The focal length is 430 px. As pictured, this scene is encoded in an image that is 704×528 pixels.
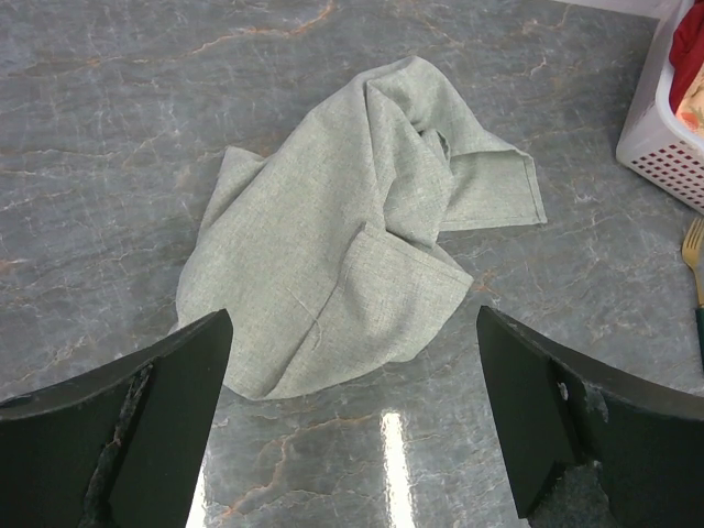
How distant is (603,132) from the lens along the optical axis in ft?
1.776

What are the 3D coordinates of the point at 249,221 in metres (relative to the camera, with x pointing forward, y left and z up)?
(0.388, 0.098, 0.039)

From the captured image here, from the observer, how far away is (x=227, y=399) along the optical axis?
356 millimetres

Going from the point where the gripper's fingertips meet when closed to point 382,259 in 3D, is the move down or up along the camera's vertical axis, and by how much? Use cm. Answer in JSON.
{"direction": "up", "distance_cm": 2.5}

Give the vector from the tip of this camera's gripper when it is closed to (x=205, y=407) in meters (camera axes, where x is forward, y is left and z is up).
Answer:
(-0.025, 0.043, -0.023)

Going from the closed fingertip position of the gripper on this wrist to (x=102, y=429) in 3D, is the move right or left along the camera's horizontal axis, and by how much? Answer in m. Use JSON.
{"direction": "left", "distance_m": 0.044}

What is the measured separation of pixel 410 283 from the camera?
0.408m

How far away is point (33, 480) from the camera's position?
0.061 m

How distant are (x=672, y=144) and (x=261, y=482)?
521 millimetres

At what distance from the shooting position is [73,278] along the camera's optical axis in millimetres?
354

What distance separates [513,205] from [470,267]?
3.73 inches

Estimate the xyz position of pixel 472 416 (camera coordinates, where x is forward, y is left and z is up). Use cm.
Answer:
(40.0, -10.6, -14.1)

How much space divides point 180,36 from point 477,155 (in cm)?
33.9

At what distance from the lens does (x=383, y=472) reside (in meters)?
0.369

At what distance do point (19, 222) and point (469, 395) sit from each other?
1.385 feet

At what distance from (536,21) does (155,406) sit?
2.157 ft

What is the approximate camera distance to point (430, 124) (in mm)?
449

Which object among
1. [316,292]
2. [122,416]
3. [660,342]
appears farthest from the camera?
[660,342]

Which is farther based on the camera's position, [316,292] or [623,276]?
[623,276]

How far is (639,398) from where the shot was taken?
72mm

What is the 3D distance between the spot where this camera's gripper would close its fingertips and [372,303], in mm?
246

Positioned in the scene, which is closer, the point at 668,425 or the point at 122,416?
the point at 668,425

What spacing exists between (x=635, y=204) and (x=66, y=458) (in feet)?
1.981

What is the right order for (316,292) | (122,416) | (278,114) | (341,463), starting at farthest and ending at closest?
(278,114) → (316,292) → (341,463) → (122,416)

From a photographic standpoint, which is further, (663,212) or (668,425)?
(663,212)

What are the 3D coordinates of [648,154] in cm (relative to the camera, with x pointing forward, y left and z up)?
(48.6, -33.0, 12.6)

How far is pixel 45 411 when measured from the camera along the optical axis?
66 mm
